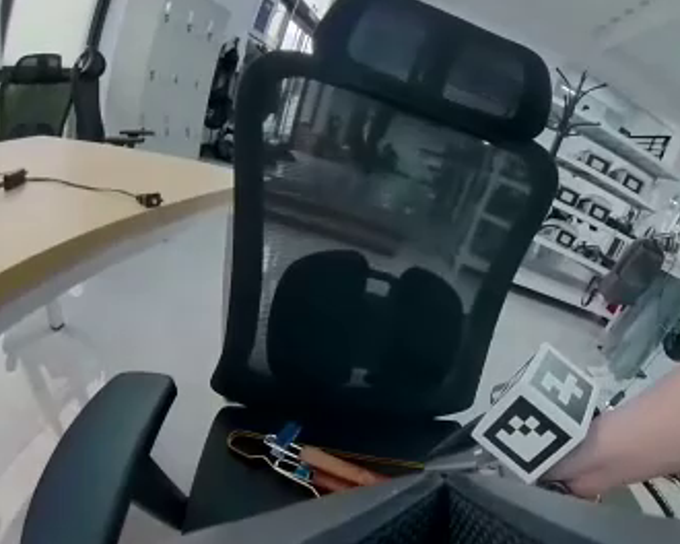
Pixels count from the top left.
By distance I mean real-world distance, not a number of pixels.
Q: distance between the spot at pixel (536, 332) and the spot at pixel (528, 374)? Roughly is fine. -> approx. 2.3 m
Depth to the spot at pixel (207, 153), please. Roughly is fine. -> approx. 3.7 m
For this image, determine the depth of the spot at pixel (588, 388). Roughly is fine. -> approx. 0.2 m
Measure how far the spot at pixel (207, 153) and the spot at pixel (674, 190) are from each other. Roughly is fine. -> approx. 5.1 m
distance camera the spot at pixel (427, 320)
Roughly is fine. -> approx. 0.5 m
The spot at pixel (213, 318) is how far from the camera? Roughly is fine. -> approx. 1.6 m
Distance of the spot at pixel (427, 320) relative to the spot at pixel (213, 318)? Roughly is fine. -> approx. 1.4 m
